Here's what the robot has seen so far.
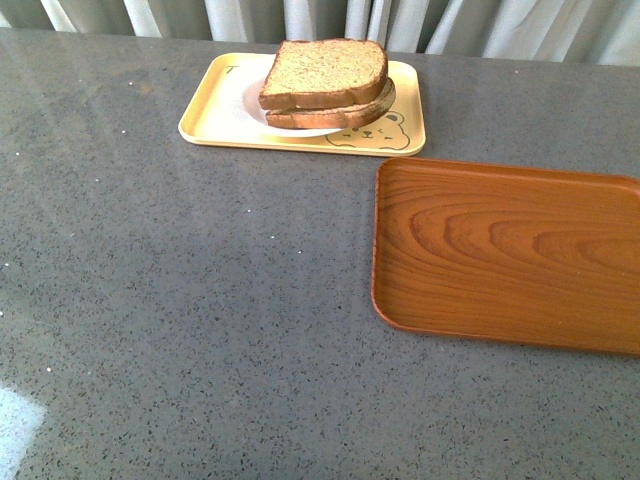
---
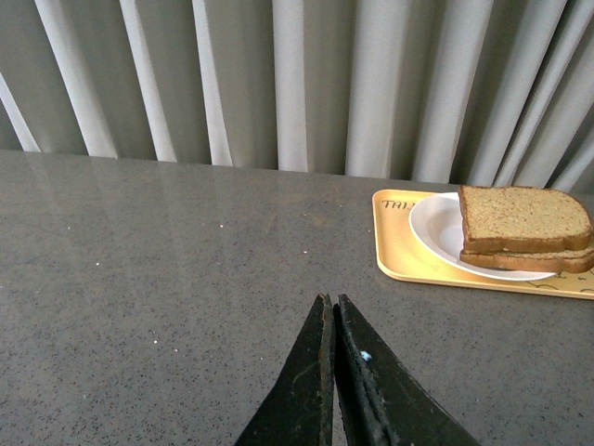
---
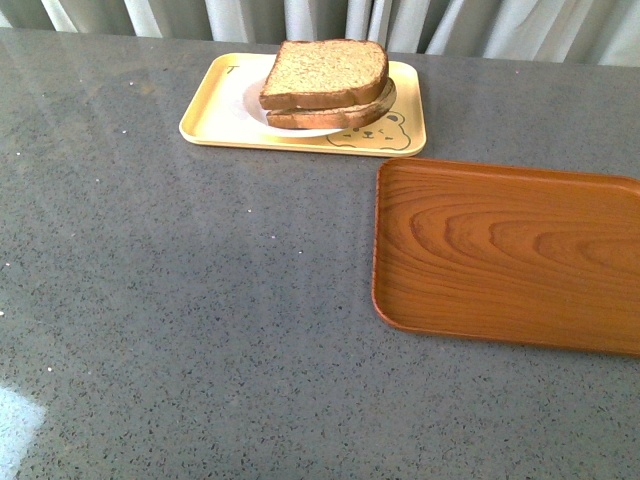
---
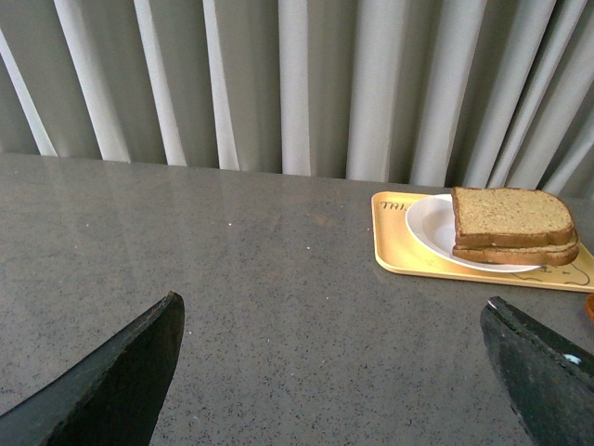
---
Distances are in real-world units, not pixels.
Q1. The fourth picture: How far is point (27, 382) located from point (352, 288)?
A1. Around 0.351 m.

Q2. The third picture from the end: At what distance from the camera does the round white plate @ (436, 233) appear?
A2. Estimated at 0.523 m.

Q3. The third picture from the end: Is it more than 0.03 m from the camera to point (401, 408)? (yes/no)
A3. yes

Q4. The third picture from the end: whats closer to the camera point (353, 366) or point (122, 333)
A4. Point (353, 366) is nearer the lens.

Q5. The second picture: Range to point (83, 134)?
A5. Approximately 0.737 m.

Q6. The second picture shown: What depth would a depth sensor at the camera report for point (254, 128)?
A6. 0.702 m or so.

